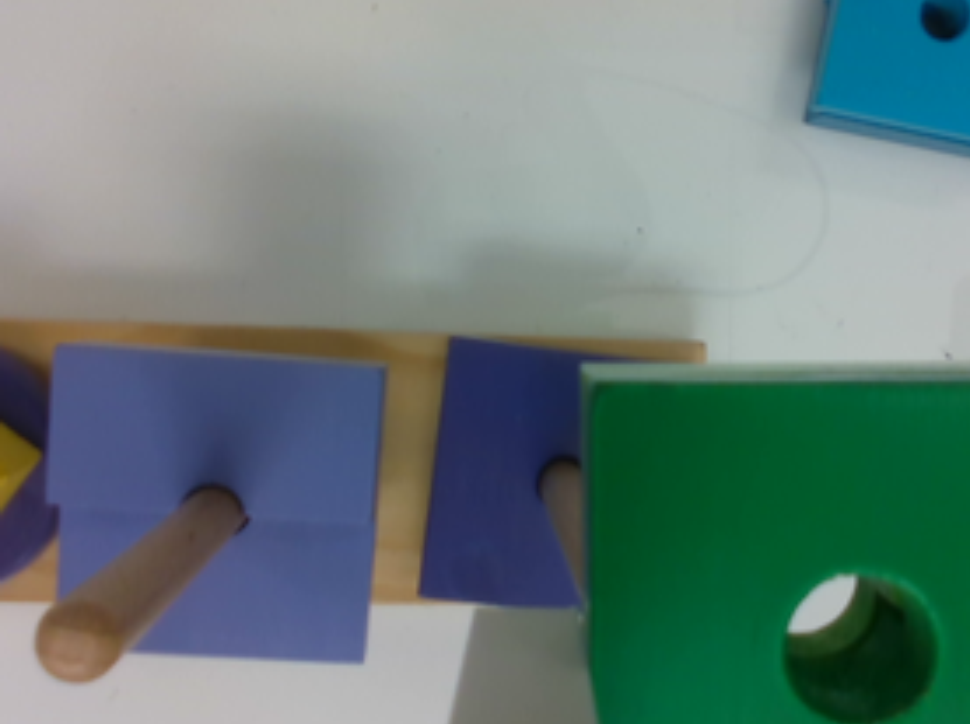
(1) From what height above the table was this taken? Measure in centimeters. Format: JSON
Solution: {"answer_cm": 35.7}
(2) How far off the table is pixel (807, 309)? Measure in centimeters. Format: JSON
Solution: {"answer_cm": 0.0}
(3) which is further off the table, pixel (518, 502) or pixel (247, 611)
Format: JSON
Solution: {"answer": "pixel (247, 611)"}
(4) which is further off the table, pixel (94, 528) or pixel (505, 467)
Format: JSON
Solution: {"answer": "pixel (94, 528)"}
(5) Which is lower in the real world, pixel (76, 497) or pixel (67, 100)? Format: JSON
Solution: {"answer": "pixel (67, 100)"}
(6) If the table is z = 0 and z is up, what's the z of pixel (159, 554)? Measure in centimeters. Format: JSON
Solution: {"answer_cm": 14.6}
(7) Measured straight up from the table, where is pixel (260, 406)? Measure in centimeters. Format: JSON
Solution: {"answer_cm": 8.9}
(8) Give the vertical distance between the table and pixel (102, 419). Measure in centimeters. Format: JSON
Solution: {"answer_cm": 9.0}
